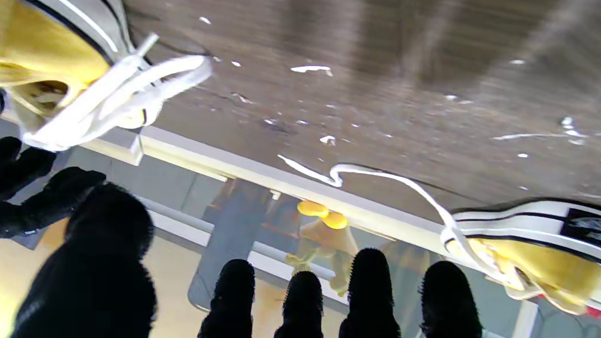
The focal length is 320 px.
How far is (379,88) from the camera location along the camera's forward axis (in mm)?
169

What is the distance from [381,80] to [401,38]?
0.034 meters

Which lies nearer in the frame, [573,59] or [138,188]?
[573,59]

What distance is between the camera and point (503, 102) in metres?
0.141

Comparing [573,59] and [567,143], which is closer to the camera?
[573,59]

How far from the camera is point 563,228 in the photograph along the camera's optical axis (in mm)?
210

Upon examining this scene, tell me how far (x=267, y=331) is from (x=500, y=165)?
1.363ft

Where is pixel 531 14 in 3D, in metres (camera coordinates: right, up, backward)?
(0.066, 0.044, -0.097)

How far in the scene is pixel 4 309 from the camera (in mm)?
529

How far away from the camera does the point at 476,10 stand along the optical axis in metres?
0.103

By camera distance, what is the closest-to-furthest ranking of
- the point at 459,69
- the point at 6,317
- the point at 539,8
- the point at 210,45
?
the point at 539,8 → the point at 459,69 → the point at 210,45 → the point at 6,317

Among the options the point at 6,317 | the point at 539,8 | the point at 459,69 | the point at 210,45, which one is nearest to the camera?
the point at 539,8

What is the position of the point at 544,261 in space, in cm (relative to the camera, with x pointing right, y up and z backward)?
(16.3, -6.2, -21.2)

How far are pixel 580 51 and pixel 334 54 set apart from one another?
8.9cm

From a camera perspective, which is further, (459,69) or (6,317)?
(6,317)

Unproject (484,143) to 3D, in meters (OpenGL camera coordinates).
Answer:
(0.103, 0.014, -0.184)

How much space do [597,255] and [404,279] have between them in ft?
0.949

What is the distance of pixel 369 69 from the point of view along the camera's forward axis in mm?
156

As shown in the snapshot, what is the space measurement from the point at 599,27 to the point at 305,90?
14.0cm

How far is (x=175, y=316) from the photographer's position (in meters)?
0.510

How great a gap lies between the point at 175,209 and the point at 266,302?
0.774 feet

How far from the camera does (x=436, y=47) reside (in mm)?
125

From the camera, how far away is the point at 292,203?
533 mm
